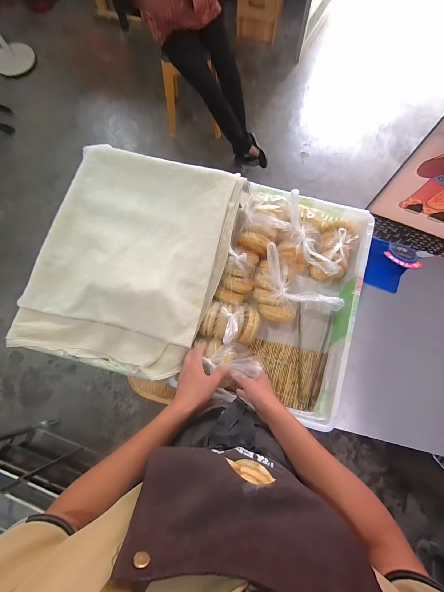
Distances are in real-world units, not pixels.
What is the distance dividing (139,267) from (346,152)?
2109 mm

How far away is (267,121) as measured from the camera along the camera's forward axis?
2.042 metres

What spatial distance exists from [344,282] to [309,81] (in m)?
2.257

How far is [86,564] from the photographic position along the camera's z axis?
204mm

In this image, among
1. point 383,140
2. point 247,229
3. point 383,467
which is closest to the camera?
point 247,229

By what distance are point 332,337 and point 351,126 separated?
215.7 centimetres

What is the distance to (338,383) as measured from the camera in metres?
0.591

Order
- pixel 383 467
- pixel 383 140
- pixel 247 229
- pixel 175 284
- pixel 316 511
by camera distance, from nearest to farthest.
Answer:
pixel 316 511
pixel 175 284
pixel 247 229
pixel 383 467
pixel 383 140

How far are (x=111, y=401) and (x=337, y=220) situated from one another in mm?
1483

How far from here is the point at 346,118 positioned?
84.97 inches

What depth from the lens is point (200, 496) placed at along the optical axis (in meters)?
0.262

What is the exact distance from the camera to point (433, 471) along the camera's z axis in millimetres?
1251

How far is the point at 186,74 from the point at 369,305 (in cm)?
164.3

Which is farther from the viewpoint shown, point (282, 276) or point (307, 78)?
point (307, 78)

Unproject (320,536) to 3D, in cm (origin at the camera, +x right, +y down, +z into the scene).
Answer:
(10.6, 26.1, 24.9)

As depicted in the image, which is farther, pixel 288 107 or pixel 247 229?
pixel 288 107

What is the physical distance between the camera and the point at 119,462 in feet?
1.350

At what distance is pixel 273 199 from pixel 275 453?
24.06 inches

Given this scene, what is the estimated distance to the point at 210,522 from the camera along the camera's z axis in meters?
0.249

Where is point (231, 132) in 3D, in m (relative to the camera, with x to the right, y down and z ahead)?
(0.066, -1.041, 1.757)

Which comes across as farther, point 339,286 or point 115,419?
point 115,419

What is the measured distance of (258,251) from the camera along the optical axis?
2.474ft

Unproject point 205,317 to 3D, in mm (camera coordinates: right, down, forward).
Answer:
(-43, 61, 668)
